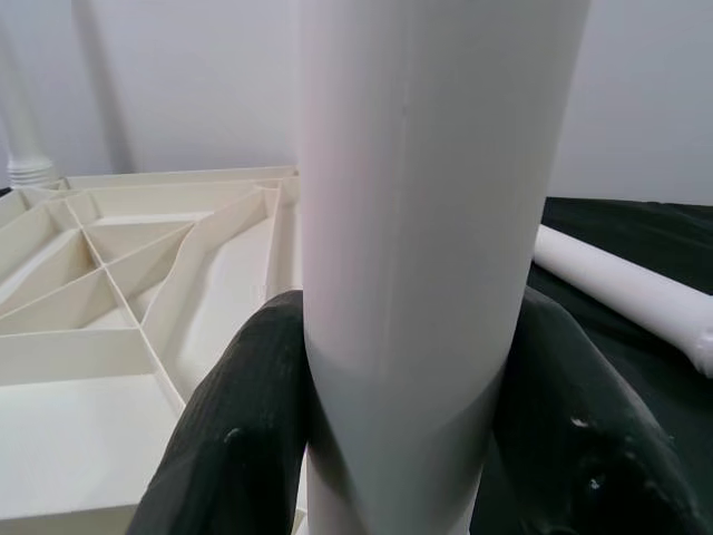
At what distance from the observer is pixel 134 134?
0.566m

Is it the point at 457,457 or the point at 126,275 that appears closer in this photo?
the point at 457,457

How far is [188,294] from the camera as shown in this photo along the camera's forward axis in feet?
1.068

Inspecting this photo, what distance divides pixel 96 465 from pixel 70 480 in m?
0.011

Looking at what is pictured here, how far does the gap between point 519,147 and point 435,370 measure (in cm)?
3.1

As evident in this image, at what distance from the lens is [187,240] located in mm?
360

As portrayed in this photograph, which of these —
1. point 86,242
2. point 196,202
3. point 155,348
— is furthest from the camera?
point 196,202

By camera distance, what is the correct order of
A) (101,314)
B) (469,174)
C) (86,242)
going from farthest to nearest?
(86,242) > (101,314) > (469,174)

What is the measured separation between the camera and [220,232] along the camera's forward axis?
1.313 feet

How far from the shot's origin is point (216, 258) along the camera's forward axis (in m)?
0.381

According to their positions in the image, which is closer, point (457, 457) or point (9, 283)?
point (457, 457)

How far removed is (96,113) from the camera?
1.852 feet

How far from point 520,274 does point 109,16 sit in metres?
0.605

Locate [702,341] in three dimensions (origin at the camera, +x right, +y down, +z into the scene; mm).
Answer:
(181, 43, 230)

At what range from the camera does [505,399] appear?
7.1cm

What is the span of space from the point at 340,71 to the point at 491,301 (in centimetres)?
3.6

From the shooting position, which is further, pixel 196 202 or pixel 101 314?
pixel 196 202

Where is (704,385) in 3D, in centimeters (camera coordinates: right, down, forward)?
(17.8, 6.4, 22.5)

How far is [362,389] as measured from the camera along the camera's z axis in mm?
64

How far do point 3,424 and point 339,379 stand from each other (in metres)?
0.255

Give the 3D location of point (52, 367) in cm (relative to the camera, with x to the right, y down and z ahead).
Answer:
(-17.5, 6.3, 25.8)

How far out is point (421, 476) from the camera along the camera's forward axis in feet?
0.228

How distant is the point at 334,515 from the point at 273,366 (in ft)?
0.112
